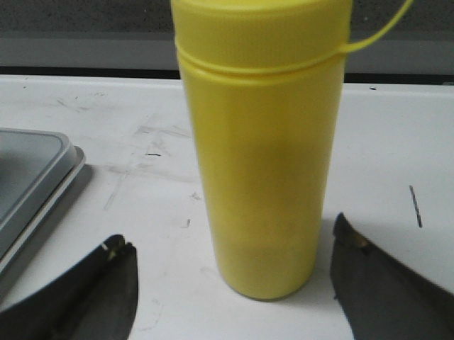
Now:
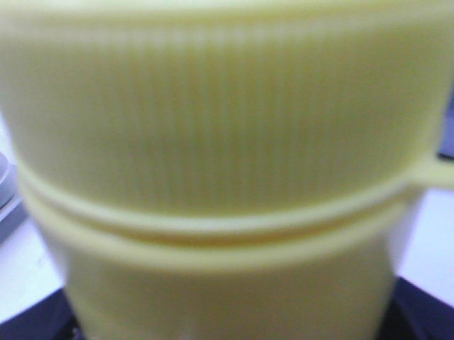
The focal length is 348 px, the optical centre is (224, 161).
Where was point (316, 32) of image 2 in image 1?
out of view
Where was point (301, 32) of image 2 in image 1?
out of view
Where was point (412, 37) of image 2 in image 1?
out of view
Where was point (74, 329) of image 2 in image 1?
on the gripper
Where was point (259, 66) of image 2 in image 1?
out of view
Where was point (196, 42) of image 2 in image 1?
out of view
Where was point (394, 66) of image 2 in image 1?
out of view
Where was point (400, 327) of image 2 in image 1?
on the gripper
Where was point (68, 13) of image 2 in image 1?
out of view
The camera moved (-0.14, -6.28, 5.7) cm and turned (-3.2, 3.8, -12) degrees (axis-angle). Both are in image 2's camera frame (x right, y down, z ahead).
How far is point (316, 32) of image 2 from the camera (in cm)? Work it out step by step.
Same point in image 1: out of view, so can't triangulate
Depth by eye ≈ 13.1 cm
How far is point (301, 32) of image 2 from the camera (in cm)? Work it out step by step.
Same point in image 1: out of view, so can't triangulate
Depth by eye ≈ 13.0 cm
